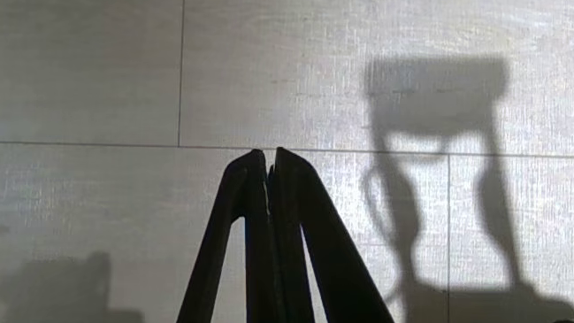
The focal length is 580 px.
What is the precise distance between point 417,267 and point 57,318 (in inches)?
14.69

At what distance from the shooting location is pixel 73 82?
1.943 feet

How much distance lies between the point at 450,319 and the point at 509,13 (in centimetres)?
32.5

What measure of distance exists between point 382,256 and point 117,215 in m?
0.28

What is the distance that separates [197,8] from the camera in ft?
2.01

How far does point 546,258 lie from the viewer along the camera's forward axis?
0.62 meters

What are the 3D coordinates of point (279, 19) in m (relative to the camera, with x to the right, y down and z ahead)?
(-0.009, -0.151, 0.621)

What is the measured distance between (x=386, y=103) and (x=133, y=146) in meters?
0.27

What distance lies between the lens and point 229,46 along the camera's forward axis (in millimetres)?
612

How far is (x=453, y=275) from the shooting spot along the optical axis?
60.7cm

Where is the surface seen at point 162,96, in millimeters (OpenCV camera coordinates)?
(-132, -69, 600)

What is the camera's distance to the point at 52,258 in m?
0.57

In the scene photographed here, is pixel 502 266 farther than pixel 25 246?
Yes

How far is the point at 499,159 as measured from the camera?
24.62 inches

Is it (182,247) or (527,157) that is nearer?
(182,247)

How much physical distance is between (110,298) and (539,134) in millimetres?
476

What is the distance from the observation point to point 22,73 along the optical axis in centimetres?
58.8

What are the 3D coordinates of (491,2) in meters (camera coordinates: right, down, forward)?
(0.212, -0.167, 0.643)

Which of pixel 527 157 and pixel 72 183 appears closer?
pixel 72 183

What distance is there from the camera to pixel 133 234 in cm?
57.9

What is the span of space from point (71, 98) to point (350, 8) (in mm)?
311
